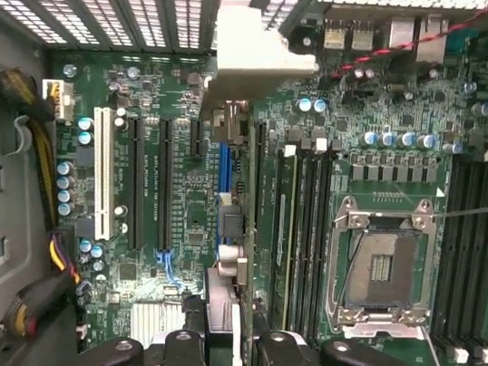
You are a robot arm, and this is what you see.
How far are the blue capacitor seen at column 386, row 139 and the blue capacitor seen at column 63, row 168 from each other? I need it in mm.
216 mm.
